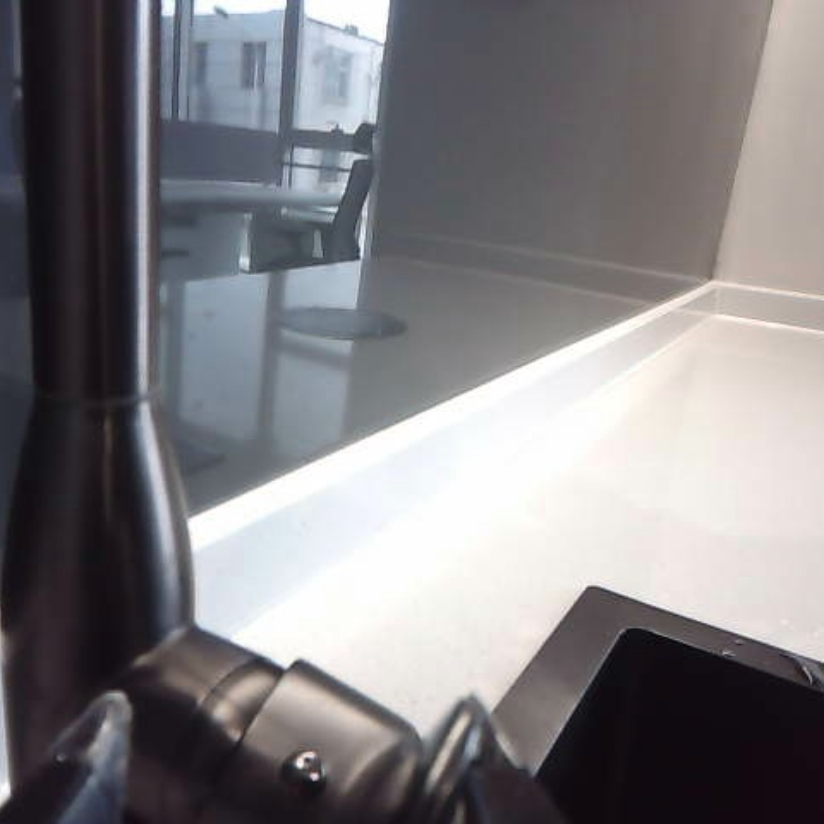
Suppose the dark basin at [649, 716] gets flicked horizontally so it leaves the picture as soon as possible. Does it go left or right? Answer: right
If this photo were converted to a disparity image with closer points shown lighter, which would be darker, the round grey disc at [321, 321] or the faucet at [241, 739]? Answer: the round grey disc
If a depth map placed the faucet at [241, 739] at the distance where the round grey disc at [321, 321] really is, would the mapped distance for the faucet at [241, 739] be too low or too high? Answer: too high
